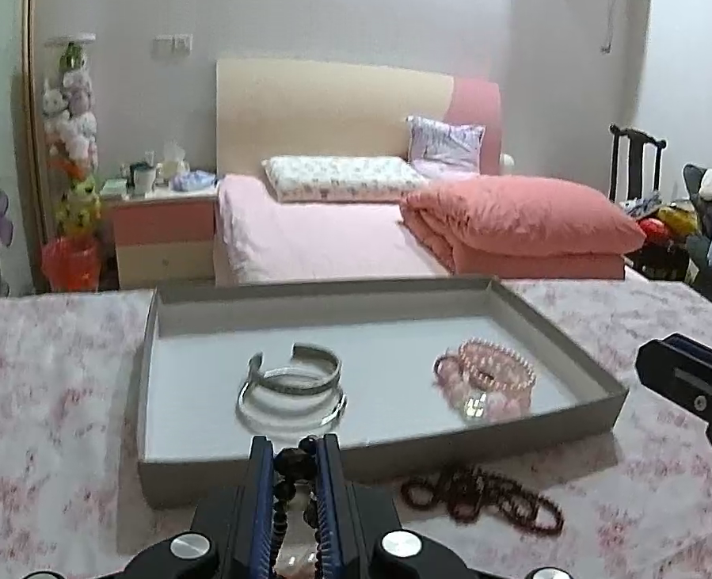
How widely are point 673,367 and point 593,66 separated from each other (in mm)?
3246

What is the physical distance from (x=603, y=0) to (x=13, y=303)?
3476 millimetres

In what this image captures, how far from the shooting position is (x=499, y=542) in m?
0.231

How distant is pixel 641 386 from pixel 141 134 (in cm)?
223.7

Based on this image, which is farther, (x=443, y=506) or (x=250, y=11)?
(x=250, y=11)

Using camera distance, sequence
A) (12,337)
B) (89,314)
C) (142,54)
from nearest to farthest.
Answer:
(12,337)
(89,314)
(142,54)

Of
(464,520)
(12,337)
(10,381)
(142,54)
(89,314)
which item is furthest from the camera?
(142,54)

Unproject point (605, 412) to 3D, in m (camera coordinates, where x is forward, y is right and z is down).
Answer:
(0.312, 0.182, 0.083)

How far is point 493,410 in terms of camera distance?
1.072 ft

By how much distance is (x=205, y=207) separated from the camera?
195.0 centimetres

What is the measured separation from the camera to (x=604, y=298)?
1.876 feet

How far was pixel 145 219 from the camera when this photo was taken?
6.234 feet

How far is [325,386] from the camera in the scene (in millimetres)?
329

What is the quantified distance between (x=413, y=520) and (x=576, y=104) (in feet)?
10.223

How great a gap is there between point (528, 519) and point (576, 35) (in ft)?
10.355

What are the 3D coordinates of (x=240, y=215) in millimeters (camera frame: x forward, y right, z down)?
(1722, -412, -273)

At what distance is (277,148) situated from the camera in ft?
7.280

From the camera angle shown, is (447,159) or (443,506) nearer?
(443,506)

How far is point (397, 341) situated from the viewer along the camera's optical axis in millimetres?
414

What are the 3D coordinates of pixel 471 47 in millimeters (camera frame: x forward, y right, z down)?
(2384, 657, -1316)

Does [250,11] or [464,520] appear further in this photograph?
[250,11]

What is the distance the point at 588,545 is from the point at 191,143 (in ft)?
7.481

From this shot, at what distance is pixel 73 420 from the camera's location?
27.4cm
